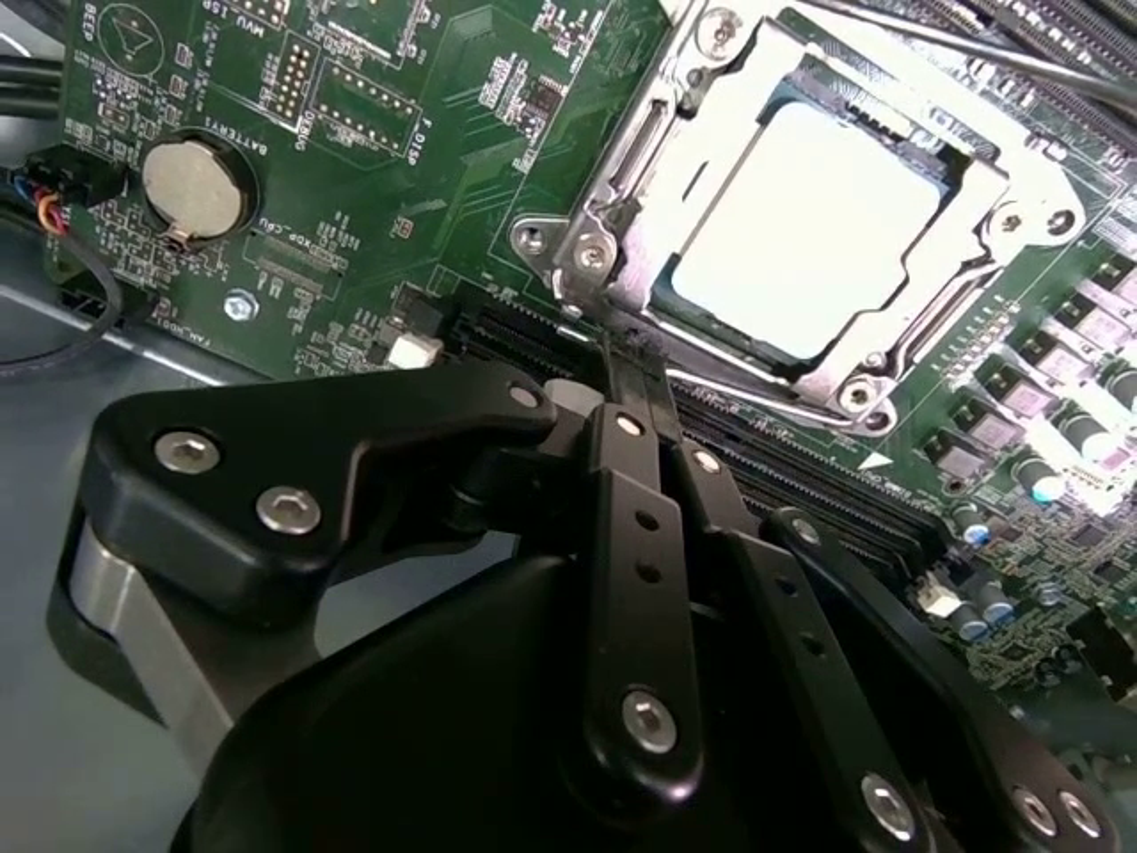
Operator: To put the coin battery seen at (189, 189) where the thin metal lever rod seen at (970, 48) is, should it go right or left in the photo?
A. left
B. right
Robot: B
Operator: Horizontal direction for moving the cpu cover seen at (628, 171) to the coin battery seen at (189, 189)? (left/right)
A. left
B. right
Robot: A
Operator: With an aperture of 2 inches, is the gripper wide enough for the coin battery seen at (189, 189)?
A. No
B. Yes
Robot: B
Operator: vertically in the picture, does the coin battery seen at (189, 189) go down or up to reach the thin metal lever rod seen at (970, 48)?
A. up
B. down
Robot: A
